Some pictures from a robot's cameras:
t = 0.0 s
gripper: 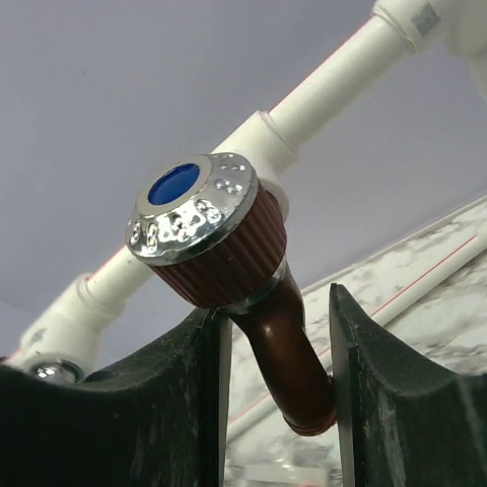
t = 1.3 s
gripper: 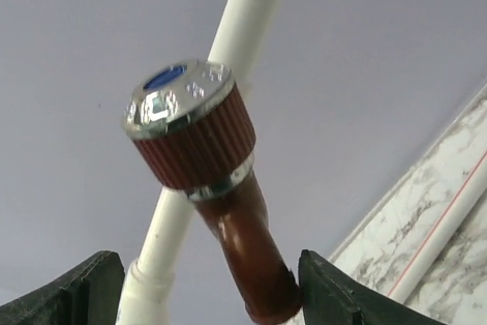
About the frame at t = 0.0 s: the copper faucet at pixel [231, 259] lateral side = left
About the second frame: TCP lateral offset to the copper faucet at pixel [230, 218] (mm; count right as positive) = 8
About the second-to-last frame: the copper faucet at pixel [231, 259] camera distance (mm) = 96
